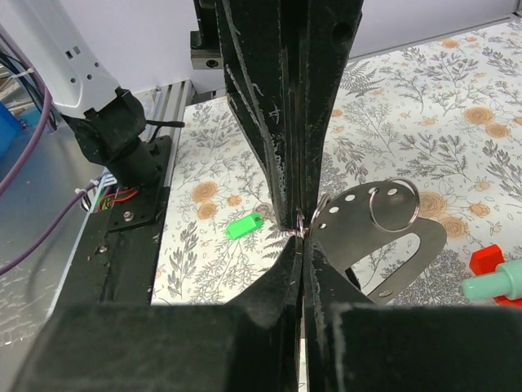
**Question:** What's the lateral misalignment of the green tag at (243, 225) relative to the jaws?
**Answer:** The lateral offset of the green tag at (243, 225) from the gripper fingertips is 7.6 cm left.

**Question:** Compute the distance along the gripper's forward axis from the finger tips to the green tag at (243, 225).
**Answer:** To be level with the green tag at (243, 225), the gripper must still advance 17.6 cm.

